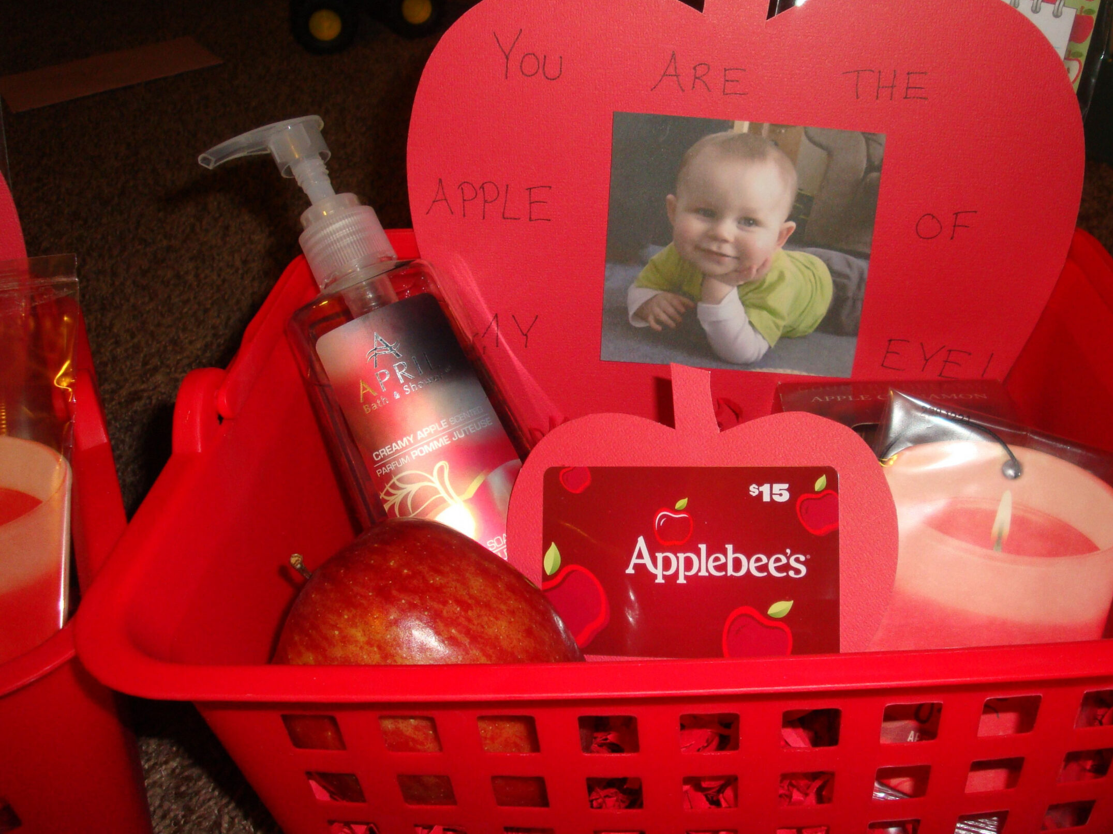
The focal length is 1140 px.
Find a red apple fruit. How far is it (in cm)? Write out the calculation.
Position in the image: (420, 605)
Edge pixels: (296, 600), (555, 613)
Apparent size = √((555 − 296)² + (613 − 600)²) = 259 px
Actual size ≈ 6.5 cm
Distance = focal length × actual size / apparent size = 1140 × 6.5 / 259 = 28.6 cm
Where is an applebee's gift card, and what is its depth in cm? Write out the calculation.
Position in the image: (693, 559)
Edge pixels: (545, 551), (836, 567)
Apparent size = √((836 − 545)² + (567 − 551)²) = 291 px
Actual size ≈ 8.4 cm
Distance = focal length × actual size / apparent size = 1140 × 8.4 / 291 = 32.9 cm
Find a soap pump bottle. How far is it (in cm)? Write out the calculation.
Position in the image: (386, 359)
Edge pixels: (275, 125), (501, 554)
Apparent size = √((501 − 275)² + (554 − 125)²) = 485 px
Actual size ≈ 14.5 cm
Distance = focal length × actual size / apparent size = 1140 × 14.5 / 485 = 34.1 cm
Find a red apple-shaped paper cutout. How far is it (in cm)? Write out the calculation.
Position in the image: (742, 68)
Edge pixels: (414, 168), (1081, 147)
Apparent size = √((1081 − 414)² + (168 − 147)²) = 667 px
Actual size ≈ 21.2 cm
Distance = focal length × actual size / apparent size = 1140 × 21.2 / 667 = 36.2 cm
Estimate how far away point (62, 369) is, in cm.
34.1
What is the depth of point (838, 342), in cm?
39.4
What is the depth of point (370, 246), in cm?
34.6
